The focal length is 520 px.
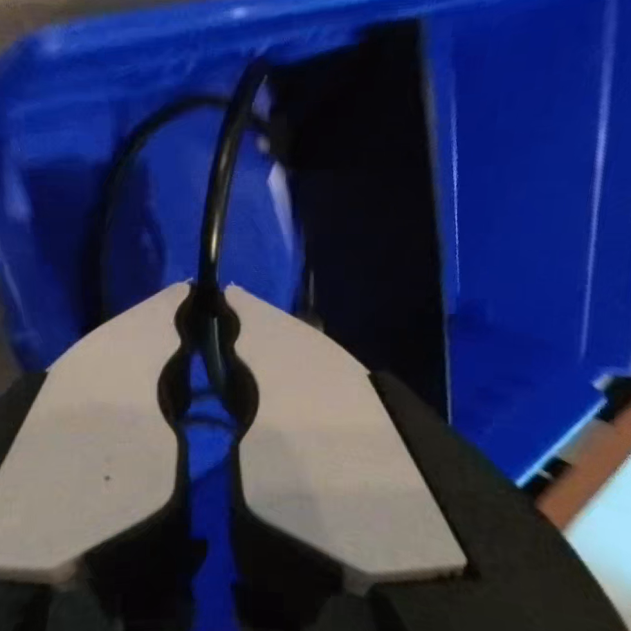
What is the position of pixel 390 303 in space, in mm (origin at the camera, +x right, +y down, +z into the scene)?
(31, -5, 246)

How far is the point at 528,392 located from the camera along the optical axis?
0.32 meters

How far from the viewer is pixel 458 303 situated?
0.39 m

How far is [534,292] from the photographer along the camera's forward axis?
0.35 m

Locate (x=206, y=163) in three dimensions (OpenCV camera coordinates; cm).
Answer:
(-4.9, -6.6, 22.3)

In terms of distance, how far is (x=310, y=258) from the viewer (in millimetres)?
268

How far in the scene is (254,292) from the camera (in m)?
0.26

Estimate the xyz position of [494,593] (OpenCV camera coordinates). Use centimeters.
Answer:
(2.0, 3.2, 6.5)

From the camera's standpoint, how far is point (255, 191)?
0.24m

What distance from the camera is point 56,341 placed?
0.510 ft

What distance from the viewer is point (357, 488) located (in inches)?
2.93

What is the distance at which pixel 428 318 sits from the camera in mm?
233
